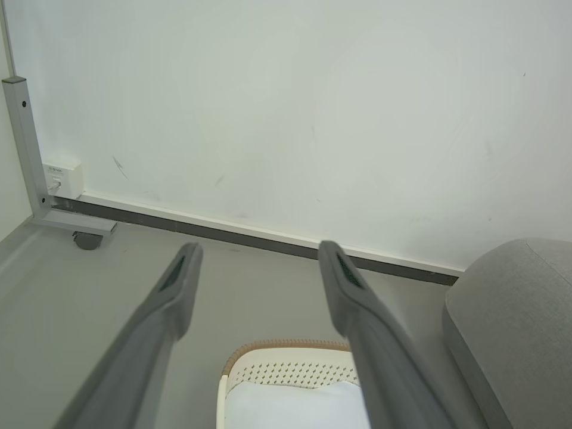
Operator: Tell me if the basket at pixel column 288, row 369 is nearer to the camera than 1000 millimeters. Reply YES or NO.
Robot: YES
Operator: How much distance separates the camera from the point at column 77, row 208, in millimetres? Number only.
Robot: 757
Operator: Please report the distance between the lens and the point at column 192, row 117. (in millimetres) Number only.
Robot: 676
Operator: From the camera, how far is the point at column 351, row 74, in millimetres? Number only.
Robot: 650
